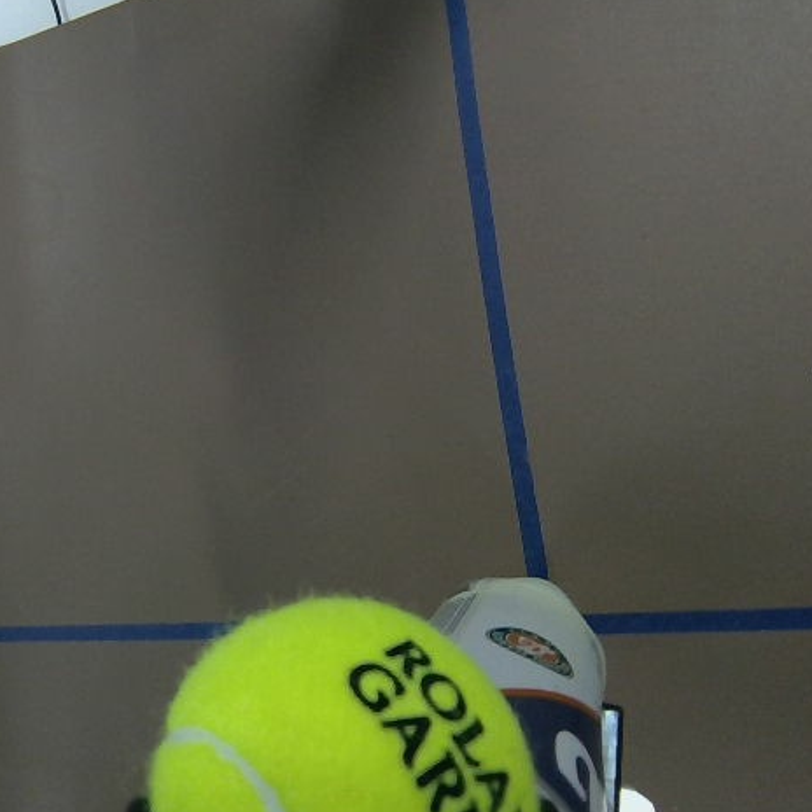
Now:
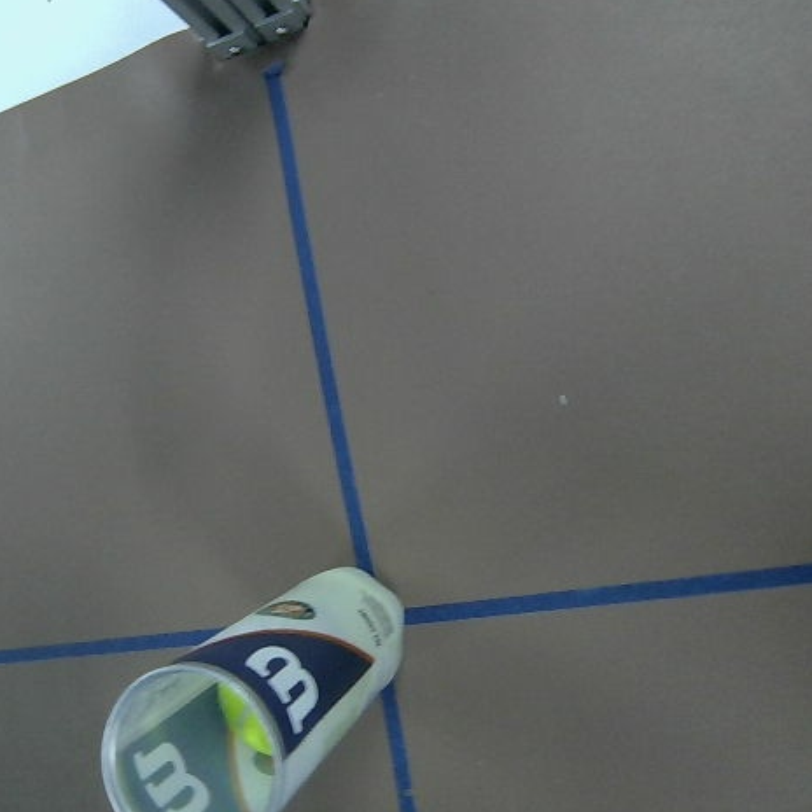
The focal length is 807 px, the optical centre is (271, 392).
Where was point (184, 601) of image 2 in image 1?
[296, 585]
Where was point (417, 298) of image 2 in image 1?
[623, 240]
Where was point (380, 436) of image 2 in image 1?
[562, 405]
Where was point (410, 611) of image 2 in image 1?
[593, 618]
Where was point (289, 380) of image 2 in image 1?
[449, 332]
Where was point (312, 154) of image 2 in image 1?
[498, 63]
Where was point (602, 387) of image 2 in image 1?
out of view
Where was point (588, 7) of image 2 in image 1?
out of view
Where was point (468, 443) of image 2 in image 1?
[678, 420]
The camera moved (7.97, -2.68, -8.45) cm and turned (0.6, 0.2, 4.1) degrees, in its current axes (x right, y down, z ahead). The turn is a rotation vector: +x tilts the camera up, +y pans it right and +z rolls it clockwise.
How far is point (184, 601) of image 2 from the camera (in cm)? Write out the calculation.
Match in image 1: (296, 585)
Lens distortion: small
Without the rotation = (296, 585) rotated by (-0.6, -0.2, -4.1) degrees = (307, 592)
Parallax in x = 307 - 184 = 123 px
Pixels from centre = 307 - 271 = 36 px
Depth = (focal length * move right - pixels from centre * move ahead) / parallax = (807 * 7.97 - 36 * (-8.45)) / 123 = (6431.79 - (-304.2)) / 123 = 6735.99 / 123 = 54.8 cm
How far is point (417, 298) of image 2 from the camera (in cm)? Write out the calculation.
Match in image 1: (623, 240)
Lens distortion: small
Without the rotation = (623, 240) rotated by (-0.6, -0.2, -4.1) degrees = (608, 224)
Parallax in x = 608 - 417 = 191 px
Pixels from centre = 608 - 271 = 337 px
Depth = (focal length * move right - pixels from centre * move ahead) / parallax = (807 * 7.97 - 337 * (-8.45)) / 191 = (6431.79 - (-2847.65)) / 191 = 9279.44 / 191 = 48.6 cm
